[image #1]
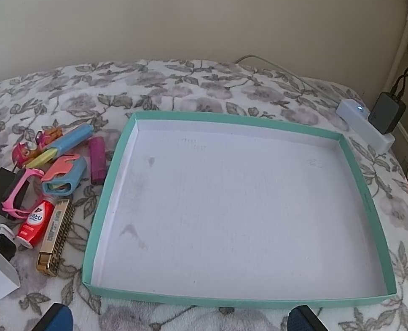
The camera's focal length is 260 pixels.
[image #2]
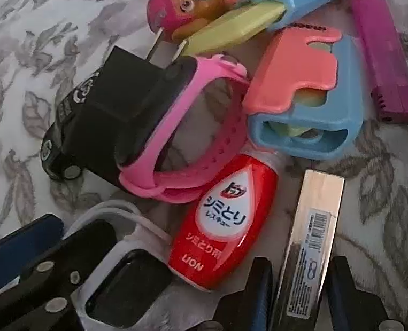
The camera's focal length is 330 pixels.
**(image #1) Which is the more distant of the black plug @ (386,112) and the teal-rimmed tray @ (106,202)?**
The black plug

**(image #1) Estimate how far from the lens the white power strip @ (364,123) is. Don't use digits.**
Fifteen inches

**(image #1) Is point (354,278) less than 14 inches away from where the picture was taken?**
Yep

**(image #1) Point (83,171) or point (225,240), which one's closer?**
Point (225,240)

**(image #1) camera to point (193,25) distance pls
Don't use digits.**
Twenty inches

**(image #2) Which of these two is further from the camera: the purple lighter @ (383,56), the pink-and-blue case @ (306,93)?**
The purple lighter

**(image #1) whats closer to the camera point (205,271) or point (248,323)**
Point (248,323)

